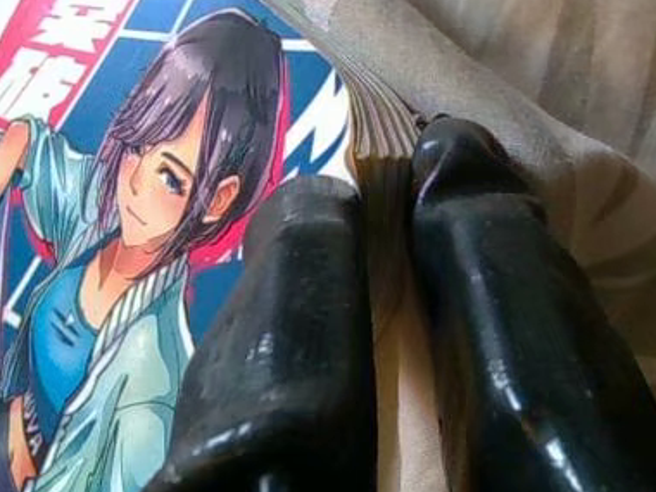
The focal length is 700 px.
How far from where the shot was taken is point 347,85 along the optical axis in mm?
121

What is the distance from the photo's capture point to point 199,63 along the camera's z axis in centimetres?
14.8

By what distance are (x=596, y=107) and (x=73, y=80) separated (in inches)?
4.74

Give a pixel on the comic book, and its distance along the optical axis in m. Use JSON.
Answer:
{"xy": [90, 239], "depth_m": 0.154}

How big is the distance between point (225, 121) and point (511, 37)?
5.8cm

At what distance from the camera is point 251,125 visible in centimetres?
13.5

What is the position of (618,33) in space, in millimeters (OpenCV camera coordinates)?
(53, -39, 121)

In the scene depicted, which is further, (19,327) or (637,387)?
(19,327)

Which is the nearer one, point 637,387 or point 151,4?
point 637,387

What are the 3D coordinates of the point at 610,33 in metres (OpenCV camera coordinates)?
(0.052, -0.039, 0.122)

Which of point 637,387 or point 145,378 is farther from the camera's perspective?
point 145,378

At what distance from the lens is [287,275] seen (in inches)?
2.60

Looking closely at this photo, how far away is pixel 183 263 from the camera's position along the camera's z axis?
0.443ft

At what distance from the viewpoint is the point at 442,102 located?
0.12 m

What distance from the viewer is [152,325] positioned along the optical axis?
137 mm

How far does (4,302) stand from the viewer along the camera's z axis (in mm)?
167

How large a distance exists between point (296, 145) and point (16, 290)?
0.268 feet

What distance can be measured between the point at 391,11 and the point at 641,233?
6.6cm
